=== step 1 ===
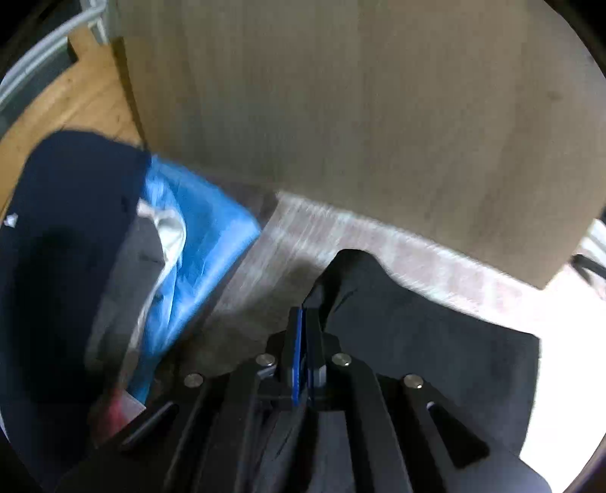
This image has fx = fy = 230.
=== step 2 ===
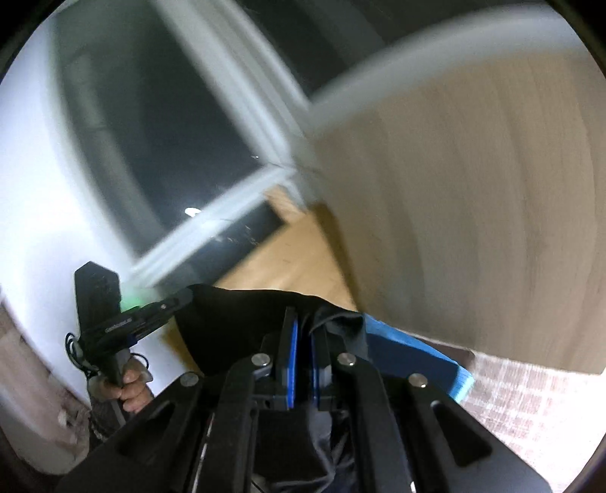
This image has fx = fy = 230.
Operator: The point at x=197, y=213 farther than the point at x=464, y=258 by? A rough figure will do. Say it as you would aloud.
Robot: Seventeen centimetres.
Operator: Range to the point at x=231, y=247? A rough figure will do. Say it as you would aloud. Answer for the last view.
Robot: Forty-six centimetres.
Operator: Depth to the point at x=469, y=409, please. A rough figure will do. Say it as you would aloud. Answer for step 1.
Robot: Twelve centimetres.
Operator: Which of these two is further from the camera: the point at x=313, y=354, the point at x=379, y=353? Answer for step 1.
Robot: The point at x=379, y=353.
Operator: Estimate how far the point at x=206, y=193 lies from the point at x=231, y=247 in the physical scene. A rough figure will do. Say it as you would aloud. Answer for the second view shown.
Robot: Twelve centimetres.
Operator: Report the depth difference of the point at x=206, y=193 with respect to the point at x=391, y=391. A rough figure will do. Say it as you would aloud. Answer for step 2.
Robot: Thirty-seven centimetres.
